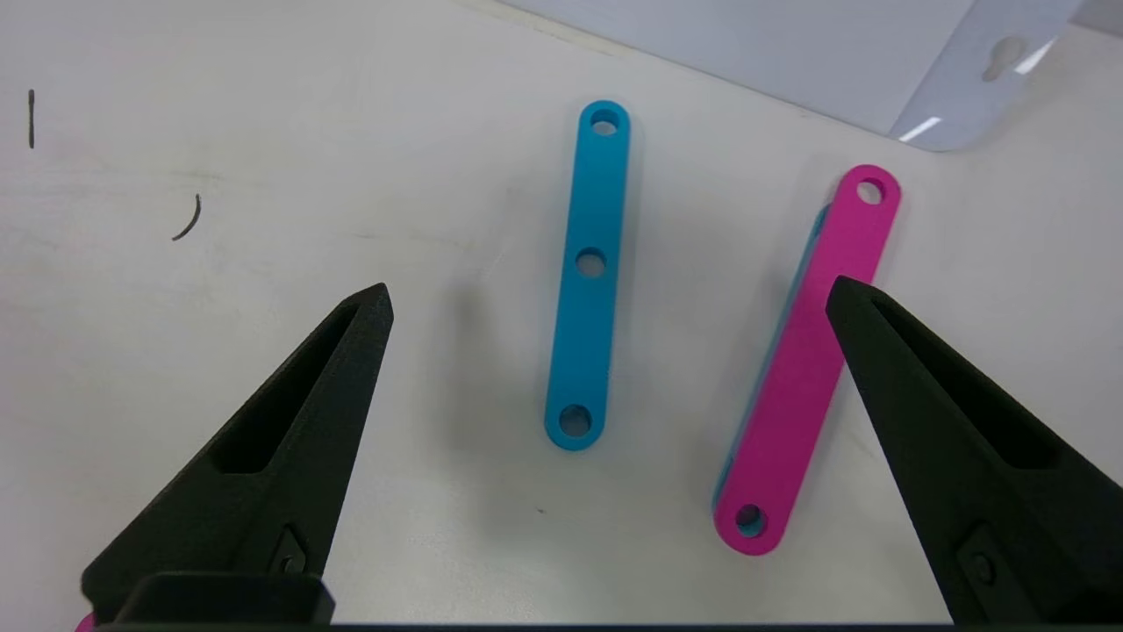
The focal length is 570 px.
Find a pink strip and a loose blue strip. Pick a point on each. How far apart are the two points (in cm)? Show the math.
Pink strip: pixel (811, 360), depth ~ 17.2 cm
Loose blue strip: pixel (583, 333), depth ~ 17.7 cm
Offset across the image ~ 6.9 cm
Depth offset = 17.7 - 17.2 = 0.5 cm
Distance = sqrt(offset across the image**2 + depth offset**2) = sqrt(6.9**2 + 0.5**2) = 6.9 cm
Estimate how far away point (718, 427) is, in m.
0.180
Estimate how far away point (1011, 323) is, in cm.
18.9
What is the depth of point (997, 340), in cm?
18.8
